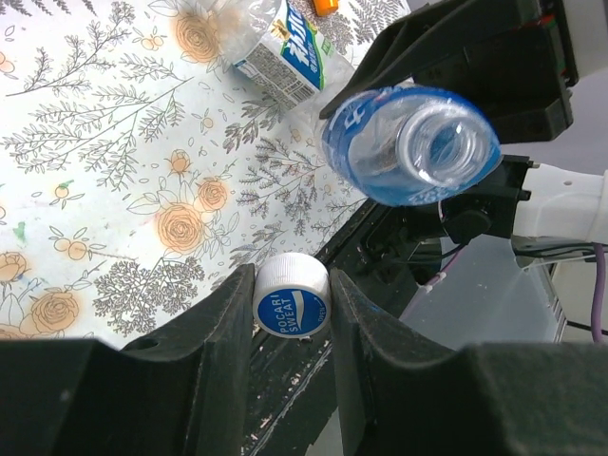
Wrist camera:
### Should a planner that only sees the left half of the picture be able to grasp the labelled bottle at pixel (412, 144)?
no

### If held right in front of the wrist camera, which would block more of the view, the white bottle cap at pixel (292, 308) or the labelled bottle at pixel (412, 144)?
the labelled bottle

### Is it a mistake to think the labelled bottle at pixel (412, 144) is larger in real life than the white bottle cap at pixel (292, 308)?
no

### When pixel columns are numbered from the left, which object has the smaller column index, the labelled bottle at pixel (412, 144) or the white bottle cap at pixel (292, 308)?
the white bottle cap

